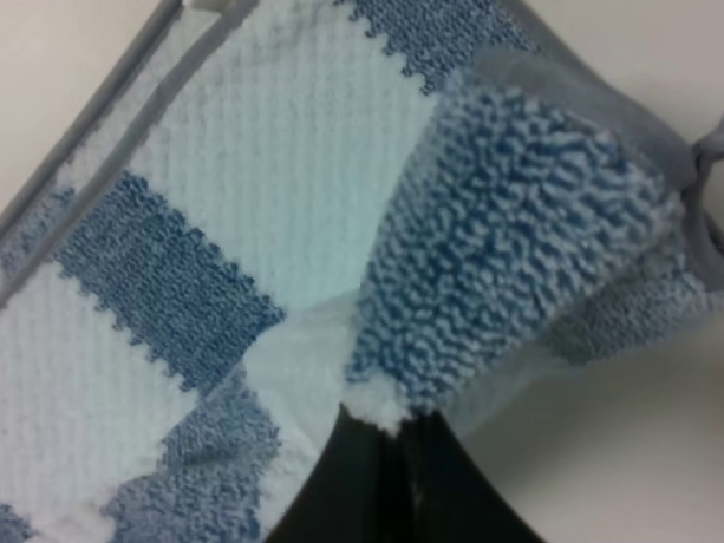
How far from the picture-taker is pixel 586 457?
27.5cm

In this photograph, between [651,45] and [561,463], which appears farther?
[561,463]

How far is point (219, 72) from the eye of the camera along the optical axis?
0.223m

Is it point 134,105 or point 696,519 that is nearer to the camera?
point 134,105

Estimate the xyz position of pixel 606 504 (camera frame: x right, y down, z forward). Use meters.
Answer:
(0.094, 0.090, 0.281)

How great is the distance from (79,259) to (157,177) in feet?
0.126

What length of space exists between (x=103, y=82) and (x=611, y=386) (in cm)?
20.4

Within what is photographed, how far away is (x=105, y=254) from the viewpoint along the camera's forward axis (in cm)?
23.8

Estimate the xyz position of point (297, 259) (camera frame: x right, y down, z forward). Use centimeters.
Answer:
(-2.1, -0.4, 23.8)

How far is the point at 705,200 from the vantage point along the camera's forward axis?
24.6 cm

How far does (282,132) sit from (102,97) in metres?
0.057

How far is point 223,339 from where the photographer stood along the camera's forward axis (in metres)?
0.245

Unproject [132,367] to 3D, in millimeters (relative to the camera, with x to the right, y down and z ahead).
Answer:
(-79, 33, 249)

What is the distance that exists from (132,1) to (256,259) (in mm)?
88

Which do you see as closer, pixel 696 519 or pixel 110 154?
pixel 110 154

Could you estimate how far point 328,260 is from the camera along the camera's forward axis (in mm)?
238

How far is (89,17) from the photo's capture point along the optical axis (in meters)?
0.230

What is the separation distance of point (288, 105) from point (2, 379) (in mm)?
138

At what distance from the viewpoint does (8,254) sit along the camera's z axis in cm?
24.1

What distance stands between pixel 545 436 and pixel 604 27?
0.480 feet

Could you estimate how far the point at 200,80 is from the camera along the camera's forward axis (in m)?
0.224
